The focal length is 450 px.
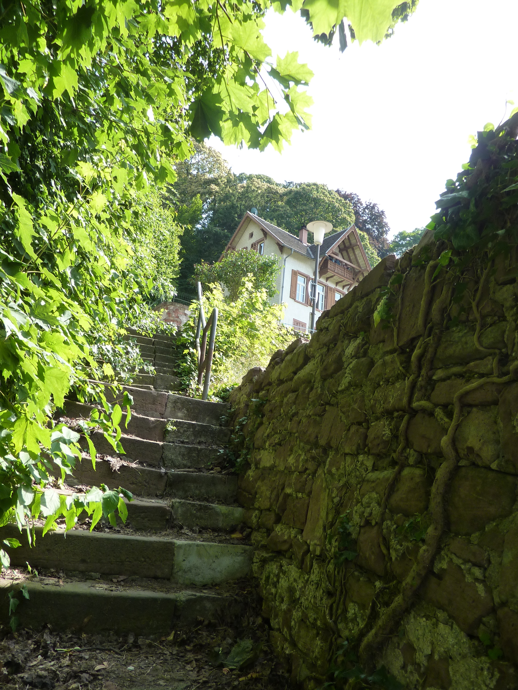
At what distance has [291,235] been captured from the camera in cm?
1998

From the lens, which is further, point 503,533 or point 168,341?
point 168,341

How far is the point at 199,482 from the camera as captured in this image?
10.1 ft

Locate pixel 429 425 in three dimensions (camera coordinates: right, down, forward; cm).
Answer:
(52, 25, 139)

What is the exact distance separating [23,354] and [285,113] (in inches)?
42.2

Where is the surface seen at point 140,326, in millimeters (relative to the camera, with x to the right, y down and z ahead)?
(-1322, -208, 5055)

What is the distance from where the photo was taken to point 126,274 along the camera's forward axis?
12.1 ft

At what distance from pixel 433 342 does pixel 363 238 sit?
21643 mm

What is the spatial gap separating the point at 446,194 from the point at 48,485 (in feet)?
7.70

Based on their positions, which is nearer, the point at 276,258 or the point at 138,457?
the point at 138,457

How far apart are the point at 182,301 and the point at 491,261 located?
1784 centimetres

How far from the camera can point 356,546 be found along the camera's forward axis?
1630 mm

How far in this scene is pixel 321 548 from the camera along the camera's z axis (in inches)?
74.1

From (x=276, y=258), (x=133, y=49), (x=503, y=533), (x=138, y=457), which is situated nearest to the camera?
(x=503, y=533)

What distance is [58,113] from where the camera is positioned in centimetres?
202

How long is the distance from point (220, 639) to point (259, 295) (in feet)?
17.3

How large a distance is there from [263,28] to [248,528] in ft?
8.47

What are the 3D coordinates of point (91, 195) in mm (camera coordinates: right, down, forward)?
(-812, -728, 2201)

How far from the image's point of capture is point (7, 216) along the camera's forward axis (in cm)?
172

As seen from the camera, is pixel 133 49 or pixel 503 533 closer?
pixel 503 533

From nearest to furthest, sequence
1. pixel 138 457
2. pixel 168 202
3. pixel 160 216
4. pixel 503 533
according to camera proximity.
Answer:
1. pixel 503 533
2. pixel 138 457
3. pixel 160 216
4. pixel 168 202

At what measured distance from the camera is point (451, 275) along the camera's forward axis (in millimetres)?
1402

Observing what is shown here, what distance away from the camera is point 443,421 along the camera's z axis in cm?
133
